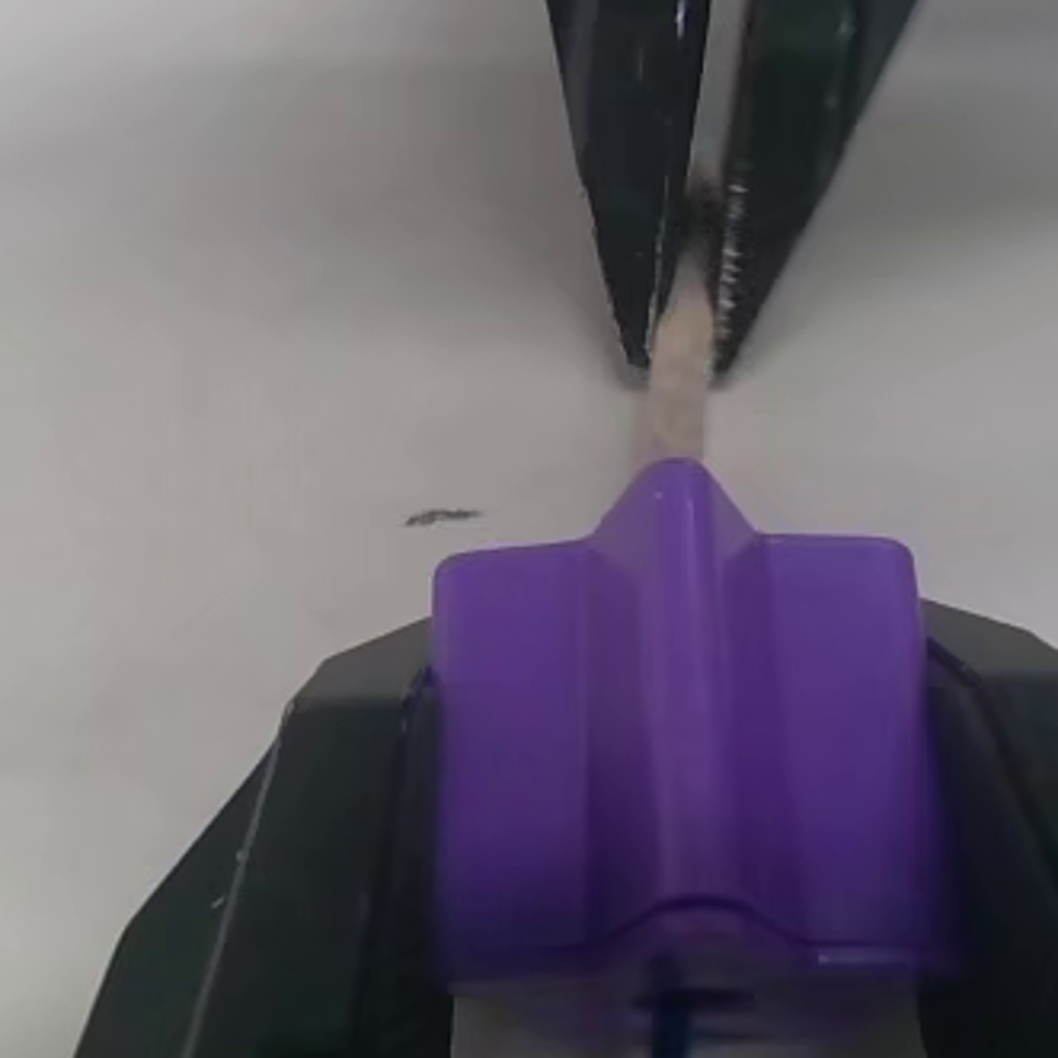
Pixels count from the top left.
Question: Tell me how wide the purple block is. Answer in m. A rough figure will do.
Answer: 0.03 metres

